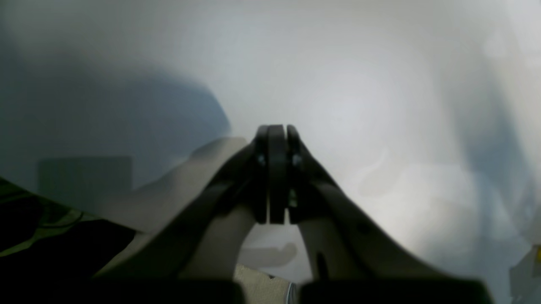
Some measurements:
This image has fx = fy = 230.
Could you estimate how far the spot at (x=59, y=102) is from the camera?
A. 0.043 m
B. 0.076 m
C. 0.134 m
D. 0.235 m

C

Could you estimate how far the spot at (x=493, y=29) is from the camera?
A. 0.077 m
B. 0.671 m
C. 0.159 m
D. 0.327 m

C

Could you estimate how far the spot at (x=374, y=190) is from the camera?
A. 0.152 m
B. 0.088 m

A

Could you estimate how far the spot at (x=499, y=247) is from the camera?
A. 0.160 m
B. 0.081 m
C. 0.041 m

A

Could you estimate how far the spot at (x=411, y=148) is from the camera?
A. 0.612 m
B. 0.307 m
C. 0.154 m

C

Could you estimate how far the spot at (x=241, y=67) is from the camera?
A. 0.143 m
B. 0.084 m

A

